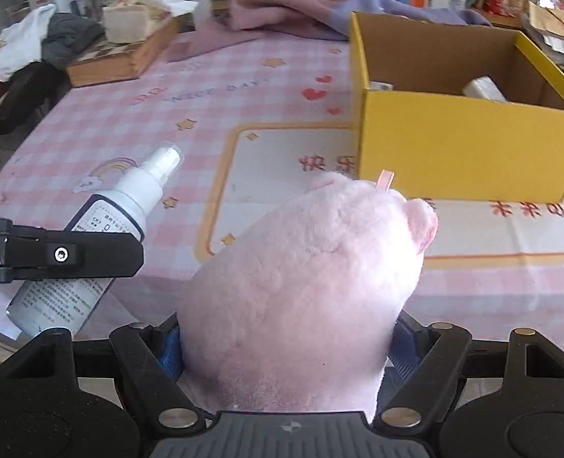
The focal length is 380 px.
[request] Estimate the distance from the camera to point column 104, row 56.
Options: 140 centimetres | 56 centimetres | 89 centimetres | 221 centimetres
[reply] 56 centimetres
[request] Which is further off, point column 339, row 135 or point column 506, row 330?
Options: point column 339, row 135 | point column 506, row 330
[reply] point column 339, row 135
[request] What's the distance from my viewpoint to point column 86, row 86?
Options: 14 centimetres | 60 centimetres | 29 centimetres
[reply] 60 centimetres
[request] Depth to point column 274, row 269, please.
Options: 6 centimetres | 10 centimetres | 2 centimetres | 3 centimetres
[reply] 10 centimetres
[request] Okay, point column 217, row 64 versus point column 423, row 378: which one's closer to the camera?
Options: point column 217, row 64 | point column 423, row 378
[reply] point column 423, row 378
